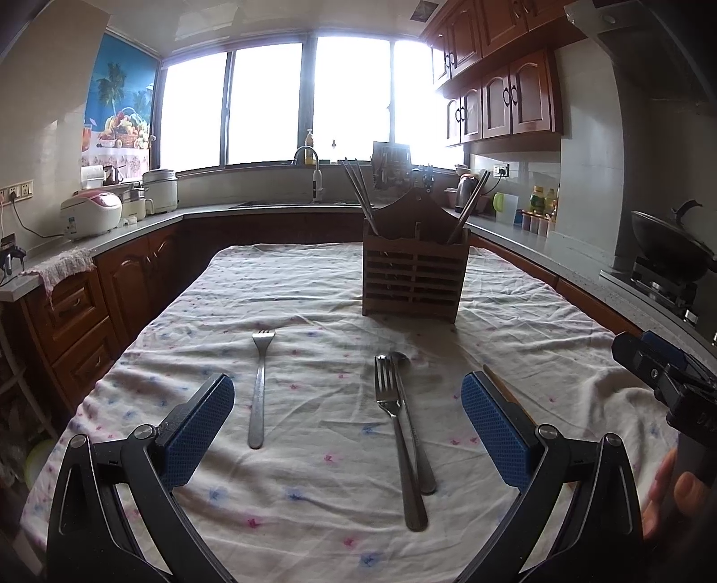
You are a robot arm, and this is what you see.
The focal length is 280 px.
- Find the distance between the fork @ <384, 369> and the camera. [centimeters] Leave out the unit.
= 28.5
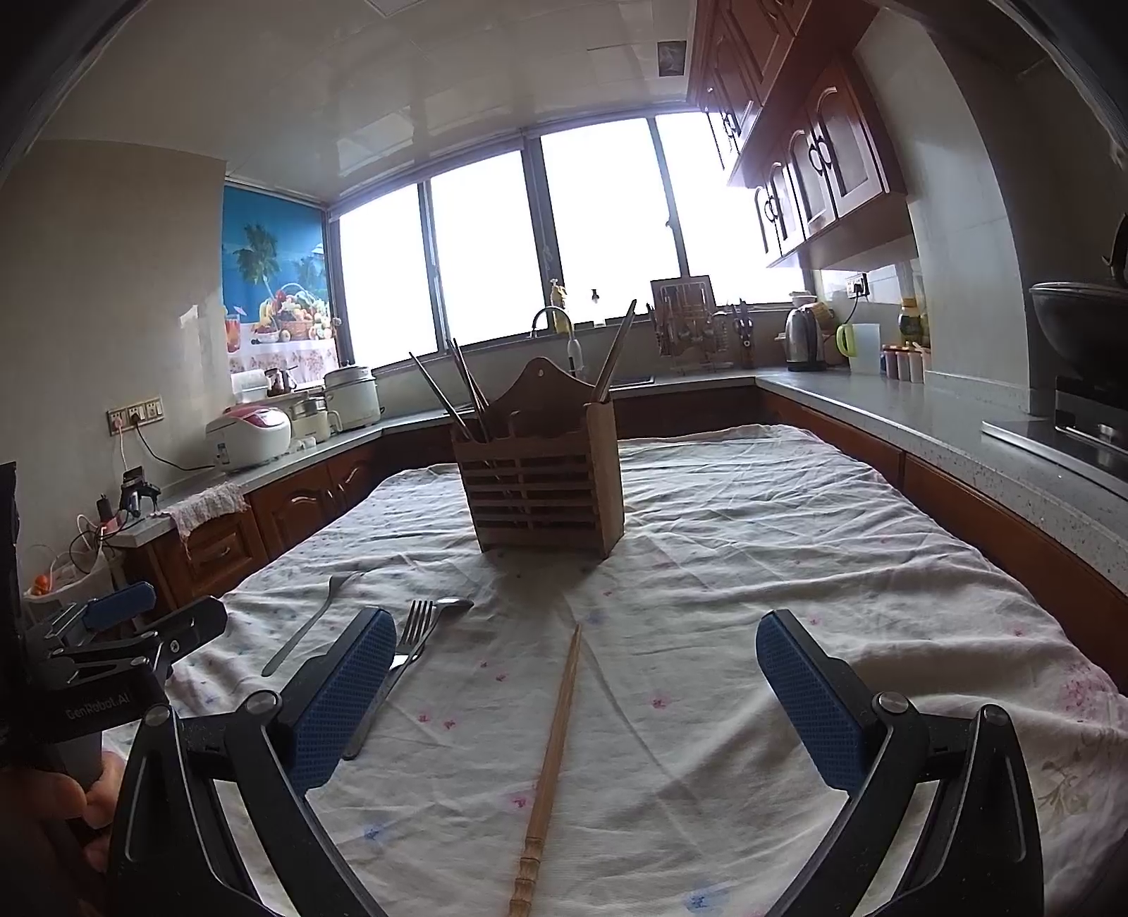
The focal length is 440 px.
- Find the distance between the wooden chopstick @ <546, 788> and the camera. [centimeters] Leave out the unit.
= 16.4
